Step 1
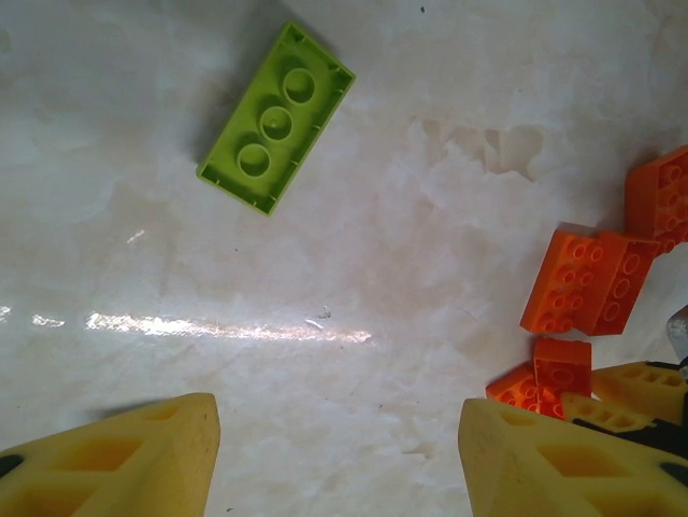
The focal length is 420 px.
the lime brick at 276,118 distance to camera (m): 0.16
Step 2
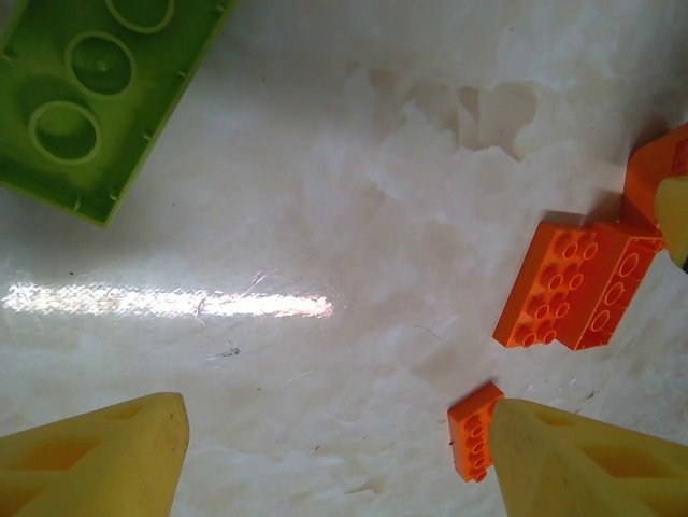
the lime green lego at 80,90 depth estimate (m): 0.09
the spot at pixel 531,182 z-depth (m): 0.18
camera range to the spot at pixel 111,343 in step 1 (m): 0.17
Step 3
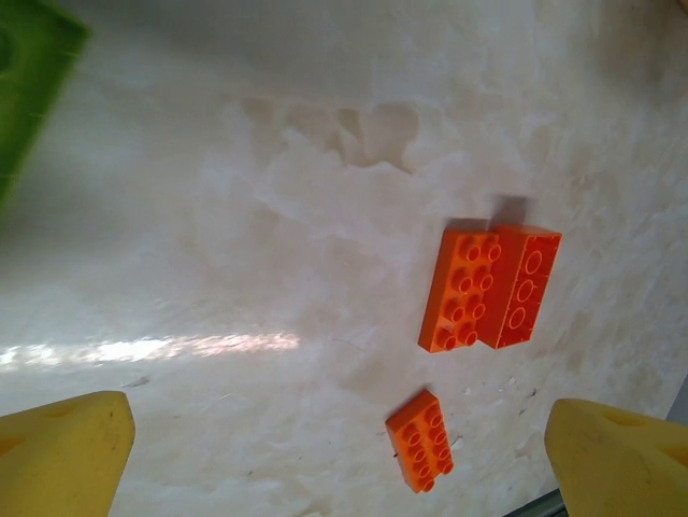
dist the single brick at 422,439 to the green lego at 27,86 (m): 0.23
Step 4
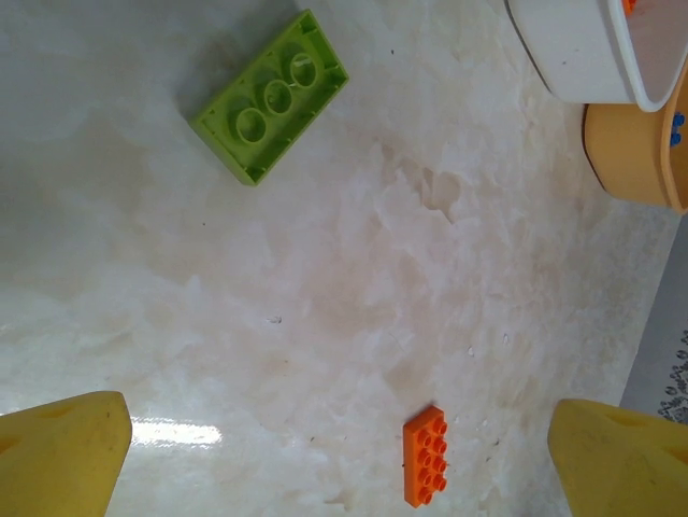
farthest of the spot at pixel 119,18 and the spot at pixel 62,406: spot at pixel 119,18
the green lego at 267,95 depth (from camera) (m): 0.16
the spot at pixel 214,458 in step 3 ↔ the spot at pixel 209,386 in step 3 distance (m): 0.04
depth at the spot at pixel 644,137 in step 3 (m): 0.28
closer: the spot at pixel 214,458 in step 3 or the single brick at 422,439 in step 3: spot at pixel 214,458 in step 3
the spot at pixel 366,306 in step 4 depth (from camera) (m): 0.23
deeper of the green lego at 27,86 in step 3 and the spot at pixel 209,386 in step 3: spot at pixel 209,386 in step 3
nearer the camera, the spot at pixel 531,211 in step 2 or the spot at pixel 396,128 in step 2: spot at pixel 396,128 in step 2
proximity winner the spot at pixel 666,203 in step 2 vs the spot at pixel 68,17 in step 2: spot at pixel 68,17 in step 2
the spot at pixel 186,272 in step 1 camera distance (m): 0.18
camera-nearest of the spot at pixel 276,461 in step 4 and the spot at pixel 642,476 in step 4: spot at pixel 642,476 in step 4
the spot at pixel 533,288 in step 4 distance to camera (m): 0.36
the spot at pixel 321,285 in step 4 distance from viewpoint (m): 0.21
